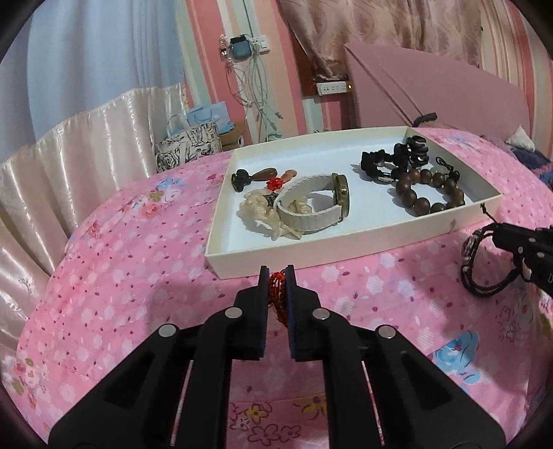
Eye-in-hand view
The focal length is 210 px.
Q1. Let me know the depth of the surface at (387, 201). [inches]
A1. approx. 8.6 in

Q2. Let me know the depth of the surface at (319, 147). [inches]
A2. approx. 13.6 in

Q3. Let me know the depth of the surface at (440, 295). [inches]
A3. approx. 4.8 in

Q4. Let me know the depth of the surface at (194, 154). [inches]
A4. approx. 25.6 in

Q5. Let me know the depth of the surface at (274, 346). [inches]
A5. approx. 5.0 in

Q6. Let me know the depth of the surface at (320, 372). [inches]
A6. approx. 4.2 in

